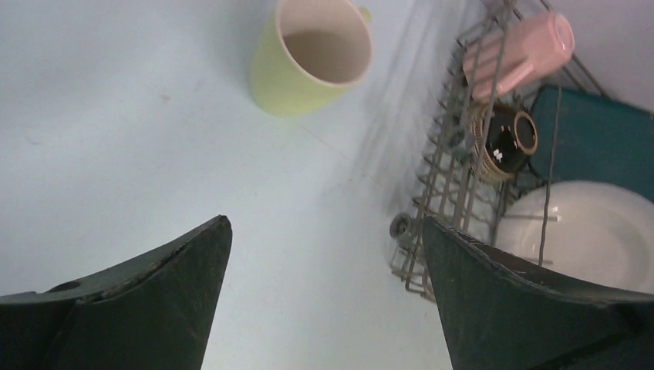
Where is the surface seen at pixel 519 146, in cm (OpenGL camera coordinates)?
(23.1, 4.8, -39.9)

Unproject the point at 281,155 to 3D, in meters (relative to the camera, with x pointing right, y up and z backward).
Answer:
(-0.046, 0.029, -0.321)

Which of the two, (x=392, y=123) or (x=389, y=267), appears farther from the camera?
(x=392, y=123)

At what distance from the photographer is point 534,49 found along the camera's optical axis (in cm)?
38.9

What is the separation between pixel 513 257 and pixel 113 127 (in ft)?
0.915

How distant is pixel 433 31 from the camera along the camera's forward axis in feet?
1.512

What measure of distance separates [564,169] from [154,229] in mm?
516

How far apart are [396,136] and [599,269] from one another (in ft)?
0.932

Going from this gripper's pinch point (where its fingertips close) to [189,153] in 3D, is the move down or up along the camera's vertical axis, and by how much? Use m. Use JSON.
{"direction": "up", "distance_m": 0.045}

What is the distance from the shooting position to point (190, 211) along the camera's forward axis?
273 mm

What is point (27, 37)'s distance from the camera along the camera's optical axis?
0.774 ft

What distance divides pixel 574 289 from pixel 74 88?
0.314 meters

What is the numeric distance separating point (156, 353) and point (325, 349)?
257 millimetres

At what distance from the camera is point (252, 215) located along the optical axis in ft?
0.978

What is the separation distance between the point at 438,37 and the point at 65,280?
494 mm

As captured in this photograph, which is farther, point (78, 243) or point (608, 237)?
point (608, 237)

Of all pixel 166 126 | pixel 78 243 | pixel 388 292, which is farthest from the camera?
pixel 388 292

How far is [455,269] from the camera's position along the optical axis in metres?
0.112

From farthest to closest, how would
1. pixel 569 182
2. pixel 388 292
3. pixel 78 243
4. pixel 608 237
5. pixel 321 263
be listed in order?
pixel 569 182 > pixel 608 237 > pixel 388 292 > pixel 321 263 > pixel 78 243

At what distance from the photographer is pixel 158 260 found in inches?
3.71

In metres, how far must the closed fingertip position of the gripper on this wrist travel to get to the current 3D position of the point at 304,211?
0.175

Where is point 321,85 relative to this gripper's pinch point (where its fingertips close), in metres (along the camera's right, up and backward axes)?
(-0.003, 0.089, -0.086)

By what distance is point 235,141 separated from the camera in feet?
0.983

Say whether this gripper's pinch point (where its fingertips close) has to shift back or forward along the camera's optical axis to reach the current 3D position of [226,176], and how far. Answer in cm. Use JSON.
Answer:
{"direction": "forward", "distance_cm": 14.2}

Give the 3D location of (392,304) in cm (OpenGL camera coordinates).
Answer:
(6.8, -12.9, -36.0)

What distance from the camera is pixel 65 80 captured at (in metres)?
0.243
